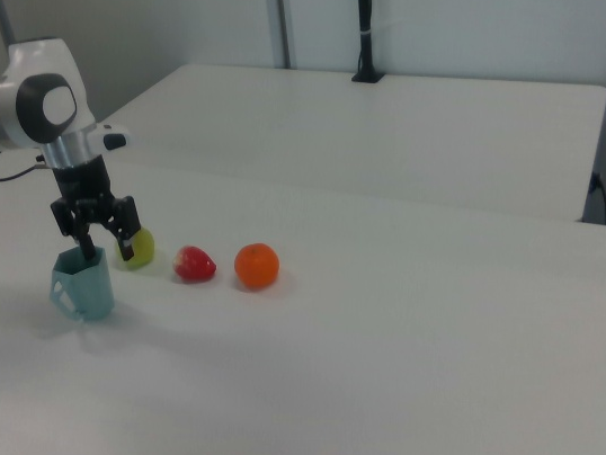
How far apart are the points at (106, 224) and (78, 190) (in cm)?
6.9
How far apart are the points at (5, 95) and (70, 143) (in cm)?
13.2
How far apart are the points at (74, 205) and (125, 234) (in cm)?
9.4
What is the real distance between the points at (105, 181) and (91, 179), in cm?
2.6
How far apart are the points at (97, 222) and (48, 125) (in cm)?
21.5
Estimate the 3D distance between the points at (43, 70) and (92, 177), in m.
0.174
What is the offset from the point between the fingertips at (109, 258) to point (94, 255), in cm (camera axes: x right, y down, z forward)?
-3.0, -0.4, 1.7
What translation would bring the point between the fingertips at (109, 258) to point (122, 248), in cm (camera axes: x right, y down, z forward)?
2.8, -1.8, -3.6
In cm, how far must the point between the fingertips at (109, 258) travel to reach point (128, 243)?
5.4
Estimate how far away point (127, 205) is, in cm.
102.8
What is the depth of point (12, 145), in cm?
89.1
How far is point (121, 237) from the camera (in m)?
1.048
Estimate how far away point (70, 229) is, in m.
1.095
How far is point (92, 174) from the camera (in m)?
1.007
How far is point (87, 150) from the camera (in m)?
0.987
